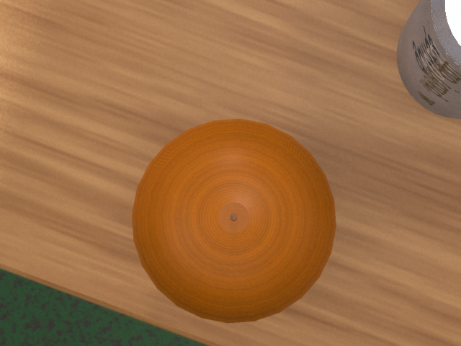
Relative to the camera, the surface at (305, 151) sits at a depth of sixty-four centimetres.
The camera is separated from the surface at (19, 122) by sixty-nine centimetres.
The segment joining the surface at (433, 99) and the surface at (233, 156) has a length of nine centimetres.
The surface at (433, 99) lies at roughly sixty-five centimetres from the camera.
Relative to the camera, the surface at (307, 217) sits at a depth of sixty-two centimetres.
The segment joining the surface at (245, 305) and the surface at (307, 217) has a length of four centimetres.
